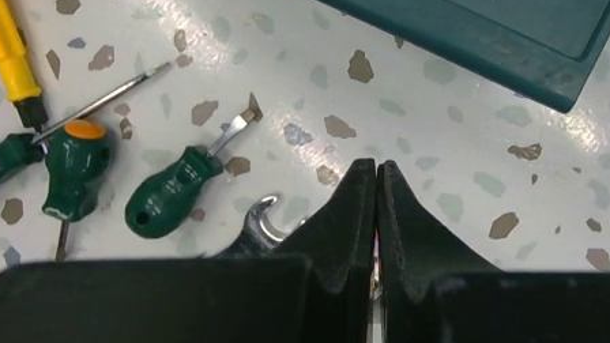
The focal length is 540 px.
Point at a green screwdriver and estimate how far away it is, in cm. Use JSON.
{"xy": [162, 200], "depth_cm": 30.7}
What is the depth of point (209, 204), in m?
0.336
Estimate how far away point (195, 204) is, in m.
0.337
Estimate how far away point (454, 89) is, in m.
0.317
